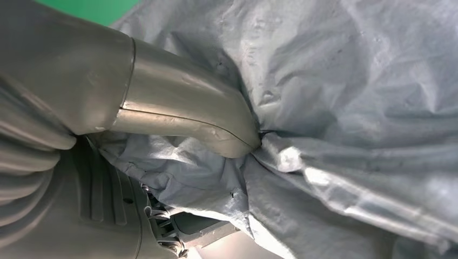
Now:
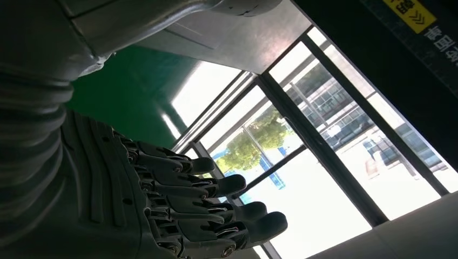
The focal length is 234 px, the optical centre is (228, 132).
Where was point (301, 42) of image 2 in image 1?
out of view
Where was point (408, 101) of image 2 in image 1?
out of view
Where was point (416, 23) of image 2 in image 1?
out of view
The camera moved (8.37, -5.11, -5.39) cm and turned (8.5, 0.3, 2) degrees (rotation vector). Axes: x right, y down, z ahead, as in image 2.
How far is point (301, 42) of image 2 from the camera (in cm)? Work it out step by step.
In image 1: out of view, so can't triangulate
Estimated depth ≈ 253.9 cm
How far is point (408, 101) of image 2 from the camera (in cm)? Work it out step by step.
In image 1: out of view, so can't triangulate
Estimated depth ≈ 26.8 cm
